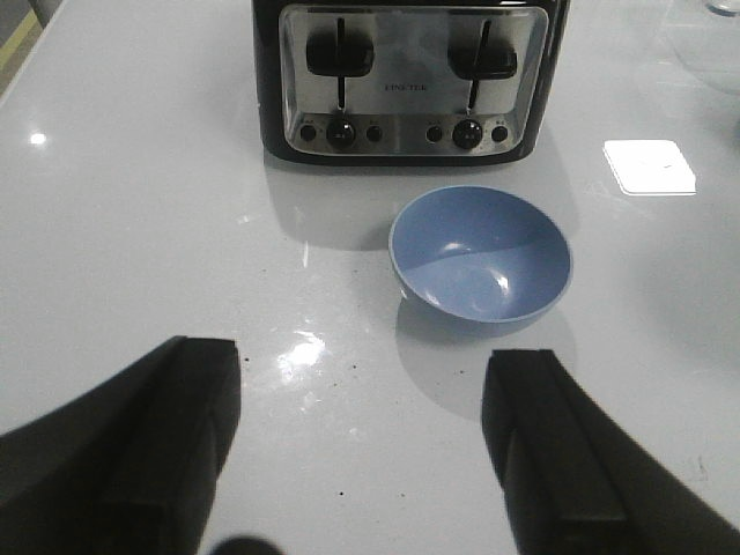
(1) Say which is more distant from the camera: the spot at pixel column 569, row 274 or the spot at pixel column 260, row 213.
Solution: When the spot at pixel column 569, row 274 and the spot at pixel column 260, row 213 are compared by camera distance, the farther is the spot at pixel column 260, row 213.
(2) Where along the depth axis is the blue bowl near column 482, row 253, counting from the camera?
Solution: In camera coordinates, the blue bowl near column 482, row 253 has a depth of 18.7 inches.
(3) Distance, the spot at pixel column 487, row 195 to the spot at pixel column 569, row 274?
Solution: The estimated distance from the spot at pixel column 569, row 274 to the spot at pixel column 487, row 195 is 3.8 inches.
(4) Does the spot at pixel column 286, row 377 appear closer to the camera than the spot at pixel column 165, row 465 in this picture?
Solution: Nope.
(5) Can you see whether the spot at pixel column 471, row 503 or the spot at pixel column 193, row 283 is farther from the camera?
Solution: As for the spot at pixel column 471, row 503 and the spot at pixel column 193, row 283, the farther away is the spot at pixel column 193, row 283.
